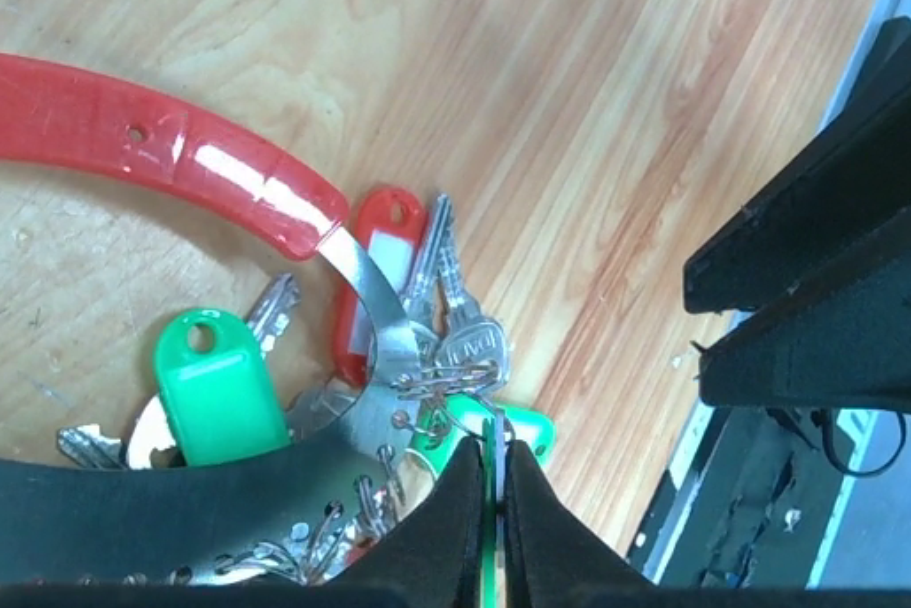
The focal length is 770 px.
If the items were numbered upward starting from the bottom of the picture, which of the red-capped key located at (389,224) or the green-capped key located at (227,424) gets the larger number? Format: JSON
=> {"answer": "the red-capped key"}
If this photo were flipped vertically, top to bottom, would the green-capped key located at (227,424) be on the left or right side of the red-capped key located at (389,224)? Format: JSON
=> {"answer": "left"}
